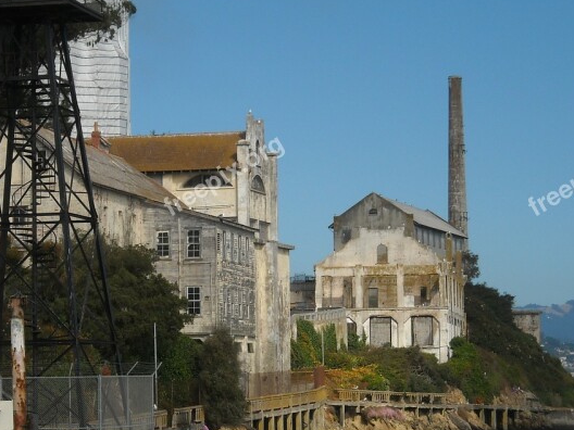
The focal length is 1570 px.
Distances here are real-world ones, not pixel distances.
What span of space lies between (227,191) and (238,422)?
17022mm

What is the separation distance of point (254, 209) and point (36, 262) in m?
38.2

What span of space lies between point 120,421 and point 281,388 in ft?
137

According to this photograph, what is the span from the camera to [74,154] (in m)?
42.1

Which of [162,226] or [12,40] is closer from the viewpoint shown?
[12,40]

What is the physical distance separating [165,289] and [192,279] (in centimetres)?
1005

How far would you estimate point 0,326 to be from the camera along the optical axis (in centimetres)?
4037

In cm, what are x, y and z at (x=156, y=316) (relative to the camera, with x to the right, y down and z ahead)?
(-482, 374, 5763)

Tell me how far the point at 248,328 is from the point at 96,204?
1435cm

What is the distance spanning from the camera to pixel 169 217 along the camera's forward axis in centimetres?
6890

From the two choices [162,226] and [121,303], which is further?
[162,226]

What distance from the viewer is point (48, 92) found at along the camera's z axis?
39986 mm

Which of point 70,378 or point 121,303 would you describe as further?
point 121,303

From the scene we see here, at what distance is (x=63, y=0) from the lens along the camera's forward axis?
38963 mm

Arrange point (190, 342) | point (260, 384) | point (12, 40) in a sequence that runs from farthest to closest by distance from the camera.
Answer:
point (260, 384) → point (190, 342) → point (12, 40)

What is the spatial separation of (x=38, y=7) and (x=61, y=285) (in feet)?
53.0

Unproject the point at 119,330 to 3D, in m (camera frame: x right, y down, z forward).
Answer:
(-5.93, 4.09, 55.32)

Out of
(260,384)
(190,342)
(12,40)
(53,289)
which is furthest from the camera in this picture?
(260,384)

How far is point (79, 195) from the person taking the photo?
61.3m

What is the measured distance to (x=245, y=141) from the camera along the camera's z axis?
77.8m

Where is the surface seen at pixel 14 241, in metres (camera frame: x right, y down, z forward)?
(-9.61, 0.94, 55.20)

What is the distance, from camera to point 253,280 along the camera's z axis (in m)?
75.2

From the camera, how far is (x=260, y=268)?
77.2 meters
